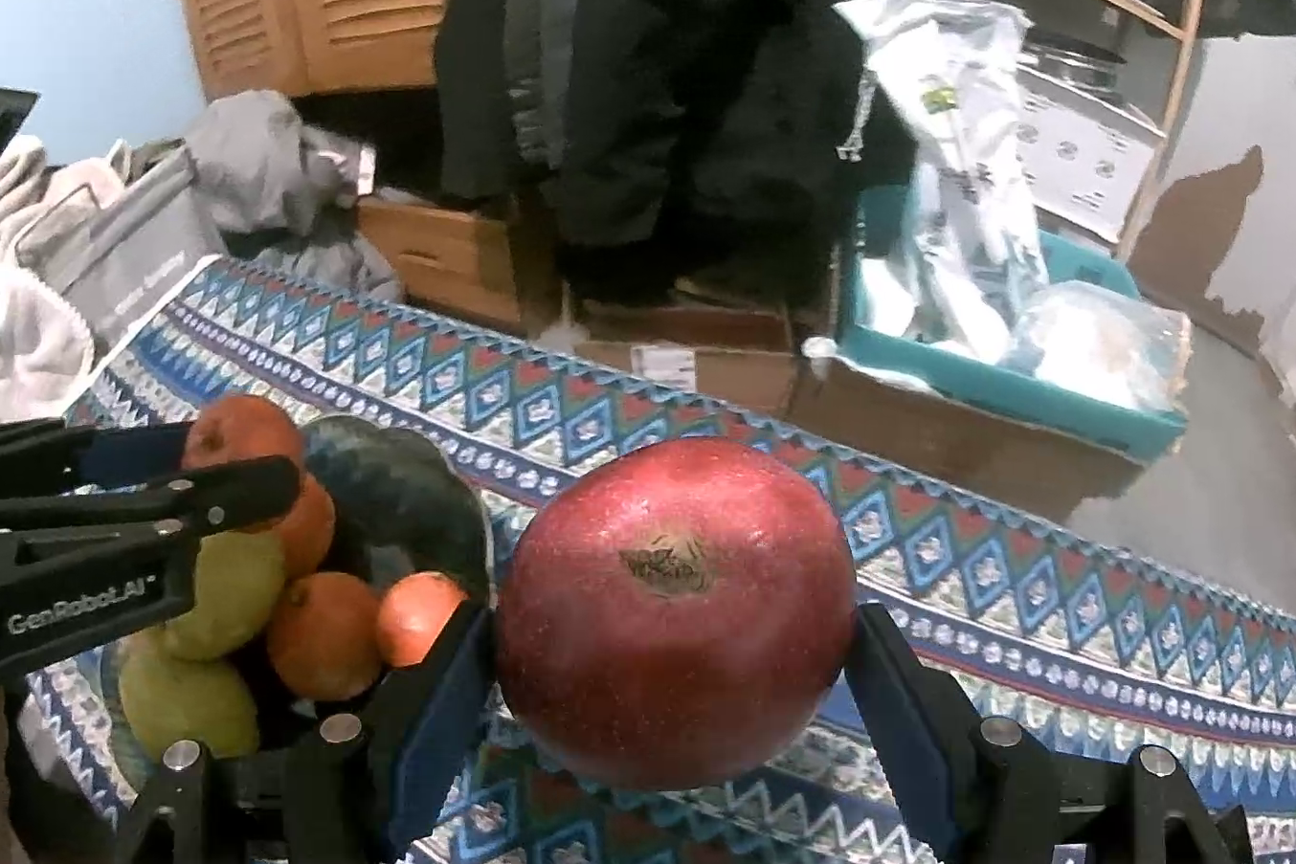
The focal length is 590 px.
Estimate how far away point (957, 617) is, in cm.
27.7
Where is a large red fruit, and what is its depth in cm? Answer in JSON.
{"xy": [671, 608], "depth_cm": 9.0}
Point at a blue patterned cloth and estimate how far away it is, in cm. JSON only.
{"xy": [982, 568], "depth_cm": 28.6}
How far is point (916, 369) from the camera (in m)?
0.45
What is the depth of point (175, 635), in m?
0.16
